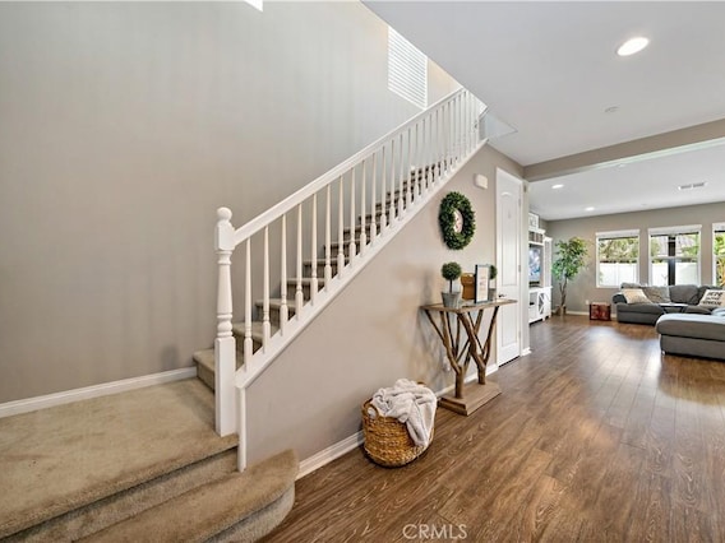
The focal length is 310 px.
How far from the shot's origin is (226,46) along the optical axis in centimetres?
264

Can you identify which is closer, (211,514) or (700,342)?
(211,514)

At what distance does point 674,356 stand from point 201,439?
5747mm

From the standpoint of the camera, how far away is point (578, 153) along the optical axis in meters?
3.75

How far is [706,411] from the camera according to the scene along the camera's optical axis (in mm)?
2452

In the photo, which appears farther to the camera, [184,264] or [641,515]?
[184,264]

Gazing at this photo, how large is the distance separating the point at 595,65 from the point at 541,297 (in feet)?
19.6

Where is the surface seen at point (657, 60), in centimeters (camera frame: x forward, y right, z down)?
(213, 216, -154)

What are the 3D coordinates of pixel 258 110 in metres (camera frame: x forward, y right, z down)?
(2.80, -0.92, -1.46)

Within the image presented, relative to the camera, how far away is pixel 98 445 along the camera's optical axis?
1.52 meters

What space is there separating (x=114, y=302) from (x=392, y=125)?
345 cm

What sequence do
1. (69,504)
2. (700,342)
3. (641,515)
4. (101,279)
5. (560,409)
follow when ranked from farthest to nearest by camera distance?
(700,342), (560,409), (101,279), (641,515), (69,504)

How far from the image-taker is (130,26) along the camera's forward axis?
224cm

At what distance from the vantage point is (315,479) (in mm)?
1810

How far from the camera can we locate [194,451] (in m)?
1.45

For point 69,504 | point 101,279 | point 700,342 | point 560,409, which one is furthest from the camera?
point 700,342

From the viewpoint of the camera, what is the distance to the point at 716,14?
174 centimetres

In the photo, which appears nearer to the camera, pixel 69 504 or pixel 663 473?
pixel 69 504

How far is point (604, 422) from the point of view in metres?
2.32

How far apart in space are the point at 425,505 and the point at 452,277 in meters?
1.66

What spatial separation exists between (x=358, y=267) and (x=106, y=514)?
5.49ft

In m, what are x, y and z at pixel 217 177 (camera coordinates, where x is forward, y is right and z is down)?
(2.57, -1.18, -0.77)

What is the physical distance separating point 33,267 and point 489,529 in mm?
2926
